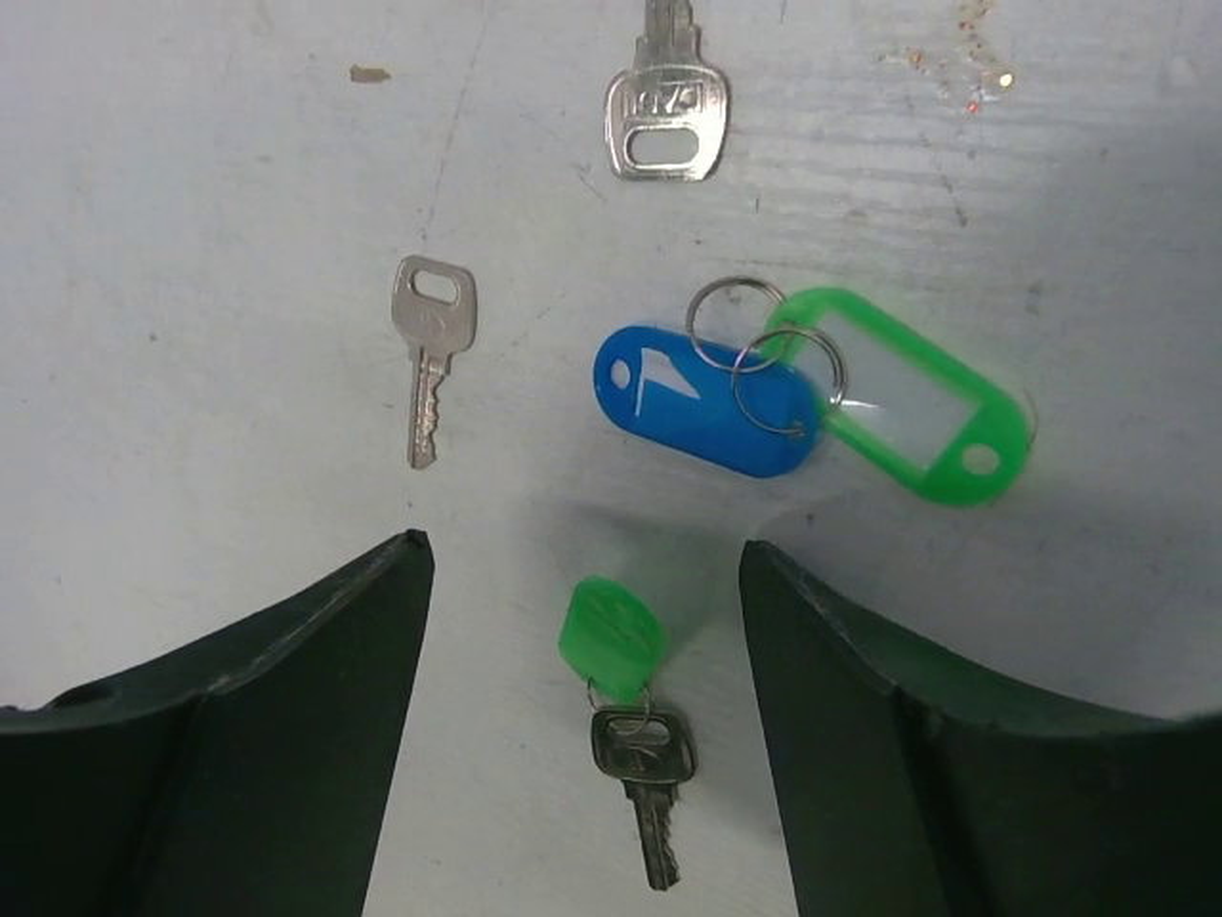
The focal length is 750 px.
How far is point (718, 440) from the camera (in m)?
0.143
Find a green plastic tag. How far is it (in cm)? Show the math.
Pixel: (965, 457)
Edge pixels: (858, 451), (930, 343)
Size in pixels = √((930 − 858)² + (451 − 343)²) = 130 px
Physical size ≈ 2.2 cm
Depth = focal length × physical size / size in pixels = 750 × 2.2 / 130 = 12.7 cm
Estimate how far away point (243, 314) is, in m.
0.214
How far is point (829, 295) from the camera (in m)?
0.130
